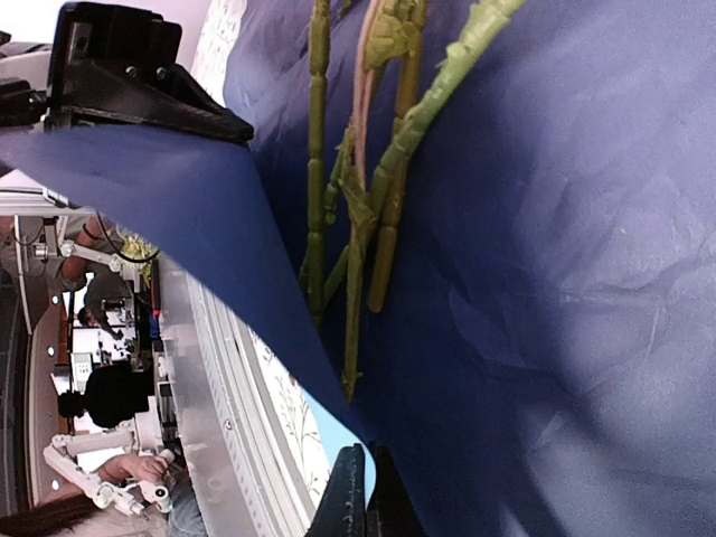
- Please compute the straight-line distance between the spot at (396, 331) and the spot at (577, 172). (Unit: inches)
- Going straight from the spot at (396, 331) to the spot at (577, 172) covers 3.0 inches.
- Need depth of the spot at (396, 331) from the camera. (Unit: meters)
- The camera sees the spot at (396, 331) at a depth of 0.127 meters.
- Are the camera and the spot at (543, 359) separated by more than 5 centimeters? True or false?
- true
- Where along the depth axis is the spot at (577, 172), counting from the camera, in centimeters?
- The range from the camera to the spot at (577, 172) is 7.5 centimeters.
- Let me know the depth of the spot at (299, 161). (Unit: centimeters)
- The spot at (299, 161) sits 18.2 centimeters from the camera.
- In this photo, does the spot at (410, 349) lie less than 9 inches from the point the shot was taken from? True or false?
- true
